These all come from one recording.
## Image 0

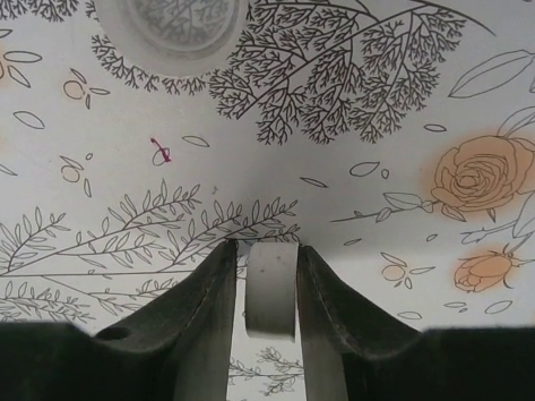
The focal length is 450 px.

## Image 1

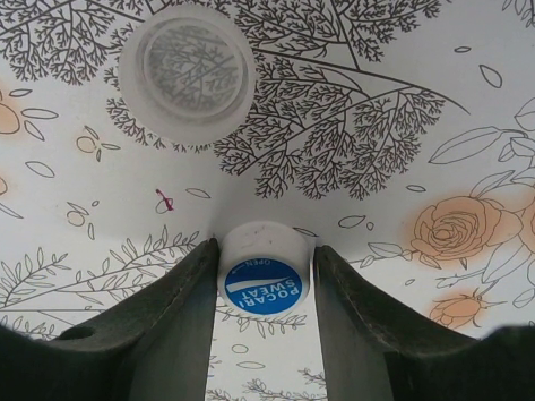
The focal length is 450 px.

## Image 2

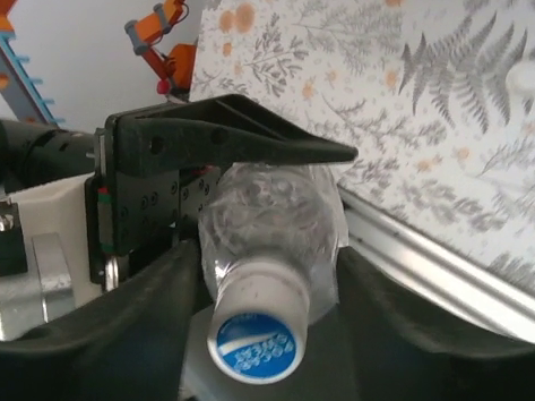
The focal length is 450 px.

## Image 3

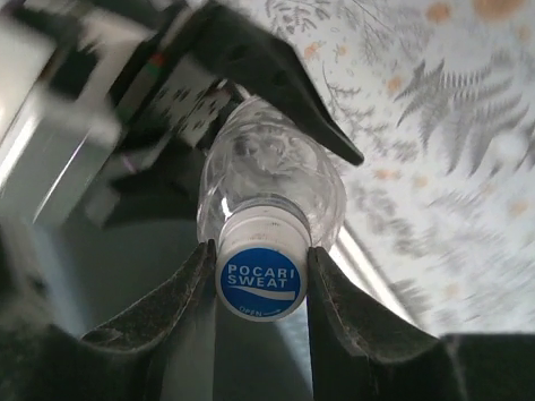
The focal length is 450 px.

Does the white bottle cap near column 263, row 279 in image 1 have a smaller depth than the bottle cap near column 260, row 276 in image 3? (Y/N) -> N
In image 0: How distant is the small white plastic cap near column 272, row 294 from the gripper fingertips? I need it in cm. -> 1.8
